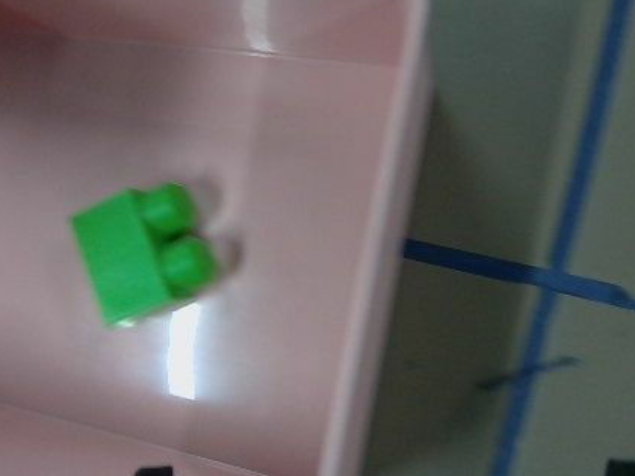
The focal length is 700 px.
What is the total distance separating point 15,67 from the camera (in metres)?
0.42

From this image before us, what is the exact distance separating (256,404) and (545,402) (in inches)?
5.72

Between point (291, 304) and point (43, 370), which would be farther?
point (43, 370)

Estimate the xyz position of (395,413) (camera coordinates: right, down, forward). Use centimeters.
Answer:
(3.9, 8.8, 35.2)

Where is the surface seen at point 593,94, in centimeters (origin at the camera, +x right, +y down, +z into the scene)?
(13.1, -6.8, 32.9)

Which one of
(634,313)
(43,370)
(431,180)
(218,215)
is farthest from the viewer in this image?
(43,370)

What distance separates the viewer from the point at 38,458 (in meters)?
0.35

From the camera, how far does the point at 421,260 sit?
35.0 cm

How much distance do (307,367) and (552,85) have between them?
0.610 feet

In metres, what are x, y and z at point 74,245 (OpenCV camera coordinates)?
(-0.138, 0.004, 0.405)

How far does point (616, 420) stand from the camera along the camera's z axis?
1.060 ft

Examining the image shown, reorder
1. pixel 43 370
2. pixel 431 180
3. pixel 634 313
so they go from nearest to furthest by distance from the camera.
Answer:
pixel 634 313 < pixel 431 180 < pixel 43 370

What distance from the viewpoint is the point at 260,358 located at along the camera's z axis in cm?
37.1

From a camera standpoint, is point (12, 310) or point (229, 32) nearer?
point (229, 32)

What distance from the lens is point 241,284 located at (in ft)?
1.23

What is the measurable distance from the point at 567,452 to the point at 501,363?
0.165 feet

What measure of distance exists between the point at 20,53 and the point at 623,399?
1.243 feet

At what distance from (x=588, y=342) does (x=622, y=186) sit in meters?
0.07

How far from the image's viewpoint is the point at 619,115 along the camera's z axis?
32.6 cm

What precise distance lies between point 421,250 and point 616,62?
0.13 m

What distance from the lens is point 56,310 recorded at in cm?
40.7

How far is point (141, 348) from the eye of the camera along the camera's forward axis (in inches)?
15.40
